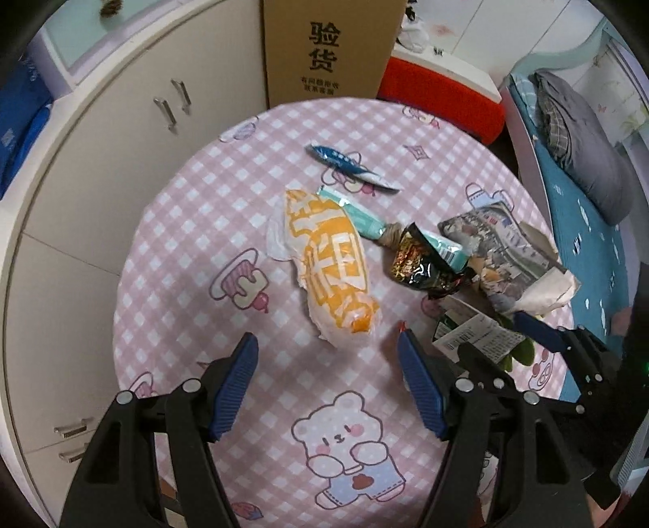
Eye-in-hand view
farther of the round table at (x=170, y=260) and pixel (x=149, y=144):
pixel (x=149, y=144)
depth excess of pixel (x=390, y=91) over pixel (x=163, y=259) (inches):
33.2
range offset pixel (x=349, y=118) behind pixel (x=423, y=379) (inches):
6.7
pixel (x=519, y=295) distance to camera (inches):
6.8
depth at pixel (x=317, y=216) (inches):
7.3
